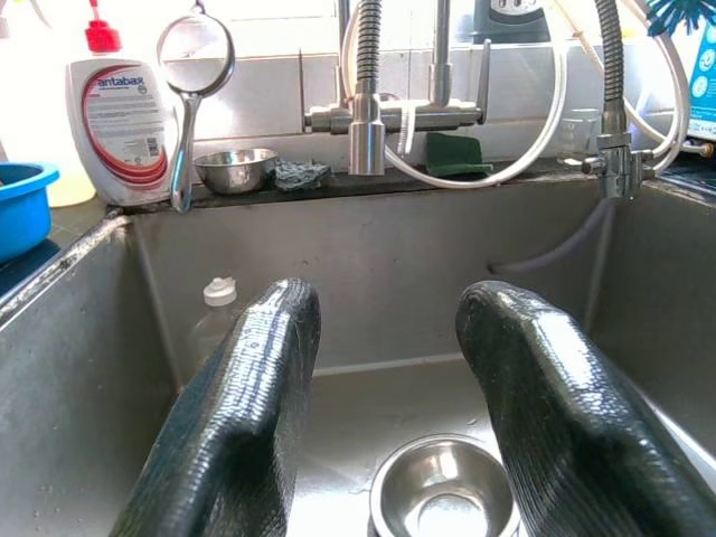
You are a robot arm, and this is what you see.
Which one is more distant from the lens: the small steel bowl at column 444, row 517 or point column 668, row 253? point column 668, row 253
Which one is more distant from the lens: point column 429, row 411 or point column 252, row 338? point column 429, row 411
Which one is more distant from the lens: point column 47, row 378 or point column 9, row 154? point column 9, row 154
How long would a straight line from point column 668, row 253 to the small steel bowl at column 444, row 517 be? around 325 mm
What is the depth value of point column 290, row 118? around 474 mm
